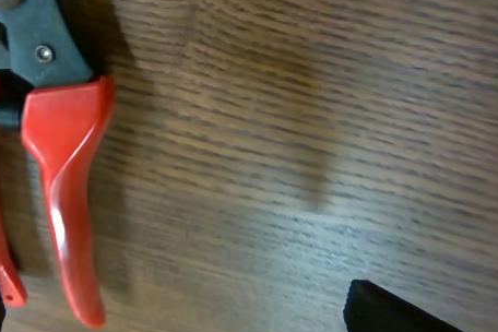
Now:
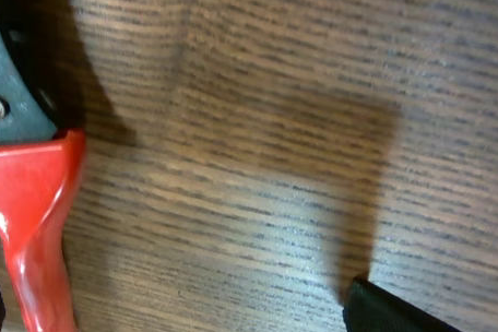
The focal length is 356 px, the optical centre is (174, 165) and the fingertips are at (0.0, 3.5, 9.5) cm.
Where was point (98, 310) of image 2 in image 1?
[115, 254]
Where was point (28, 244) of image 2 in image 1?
[62, 176]
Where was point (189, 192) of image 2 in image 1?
[196, 136]
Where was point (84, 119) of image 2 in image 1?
[111, 71]
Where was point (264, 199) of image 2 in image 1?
[260, 141]
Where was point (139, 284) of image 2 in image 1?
[151, 226]
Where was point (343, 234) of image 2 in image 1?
[328, 172]
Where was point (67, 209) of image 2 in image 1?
[95, 148]
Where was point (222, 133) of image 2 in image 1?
[225, 82]
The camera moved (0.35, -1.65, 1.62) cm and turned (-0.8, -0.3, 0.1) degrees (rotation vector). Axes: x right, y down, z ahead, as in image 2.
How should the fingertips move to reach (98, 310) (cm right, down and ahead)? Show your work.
Match in image 1: (115, 254)
Lens distortion: small
With the camera's turn undone = (115, 254) rotated by (0.8, 0.3, -0.1) degrees = (117, 249)
Disparity in y = 249 - 310 = -61 px
Pixels from centre = 249 - 165 = 84 px
Depth = (focal length · move down - pixels from centre · move ahead) / disparity = (356 · (-1.65) - 84 · 1.62) / (-61) = (-587.4 - 136.08) / (-61) = -723.48 / (-61) = 11.9 cm
Right of the camera = (x - centre x) · depth / focal length = (98 - 174) · 11.9 / 356 = -2.5 cm
Down from the camera = (y - centre y) · depth / focal length = (310 - 165) · 11.9 / 356 = 4.8 cm
Offset = (right, down, depth) - fingertips = (-2.5, 4.8, 11.9) - (0.0, 3.5, 9.5) = (-2.5, 1.3, 2.4) cm
Between the fingers? no
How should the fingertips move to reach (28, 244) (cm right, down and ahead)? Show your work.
Match in image 1: (62, 176)
Lens distortion: small
With the camera's turn undone = (62, 176) rotated by (0.8, 0.3, -0.1) degrees = (64, 171)
Disparity in y = 171 - 244 = -73 px
Pixels from centre = 171 - 165 = 6 px
Depth = (focal length · move down - pixels from centre · move ahead) / disparity = (356 · (-1.65) - 6 · 1.62) / (-73) = (-587.4 - 9.72) / (-73) = -597.12 / (-73) = 8.2 cm
Right of the camera = (x - centre x) · depth / focal length = (28 - 174) · 8.2 / 356 = -3.4 cm
Down from the camera = (y - centre y) · depth / focal length = (244 - 165) · 8.2 / 356 = 1.8 cm
Offset = (right, down, depth) - fingertips = (-3.4, 1.8, 8.2) - (0.0, 3.5, 9.5) = (-3.4, -1.7, -1.3) cm
Between the fingers? no
